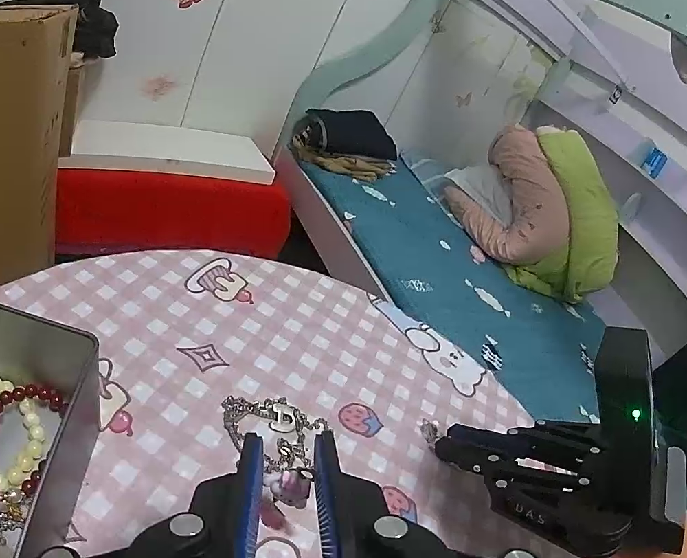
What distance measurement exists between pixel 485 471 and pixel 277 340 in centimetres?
17.0

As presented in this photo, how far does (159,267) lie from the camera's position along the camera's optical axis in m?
0.307

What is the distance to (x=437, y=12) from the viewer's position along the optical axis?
1.426 meters

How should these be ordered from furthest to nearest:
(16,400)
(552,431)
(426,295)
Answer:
(426,295) > (552,431) > (16,400)

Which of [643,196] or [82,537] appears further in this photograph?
[643,196]

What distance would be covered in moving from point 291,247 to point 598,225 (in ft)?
3.821

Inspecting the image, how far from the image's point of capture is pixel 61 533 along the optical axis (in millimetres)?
129

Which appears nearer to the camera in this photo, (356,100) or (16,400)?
(16,400)

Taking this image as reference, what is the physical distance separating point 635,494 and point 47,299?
37.2 cm

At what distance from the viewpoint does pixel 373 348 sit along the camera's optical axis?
1.118 ft

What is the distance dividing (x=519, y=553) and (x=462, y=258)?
4.412 ft

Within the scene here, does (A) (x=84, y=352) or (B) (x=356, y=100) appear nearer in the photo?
(A) (x=84, y=352)

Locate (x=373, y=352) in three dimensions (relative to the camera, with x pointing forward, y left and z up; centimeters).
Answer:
(33.7, -2.4, -5.8)

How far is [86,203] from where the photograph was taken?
1.032 meters

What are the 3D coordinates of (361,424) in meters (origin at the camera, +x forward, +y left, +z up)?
(0.273, -0.013, -0.096)

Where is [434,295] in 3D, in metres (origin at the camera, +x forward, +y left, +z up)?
(1.067, -0.232, -0.039)

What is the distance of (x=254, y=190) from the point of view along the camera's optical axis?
1.274 metres

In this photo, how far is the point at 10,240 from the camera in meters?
0.662

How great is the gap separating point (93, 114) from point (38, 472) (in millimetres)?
1410

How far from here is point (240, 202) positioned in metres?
1.274

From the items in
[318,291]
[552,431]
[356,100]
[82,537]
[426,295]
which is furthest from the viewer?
[356,100]

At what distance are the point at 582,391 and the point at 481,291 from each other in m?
0.428

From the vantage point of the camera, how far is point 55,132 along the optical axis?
0.742 metres
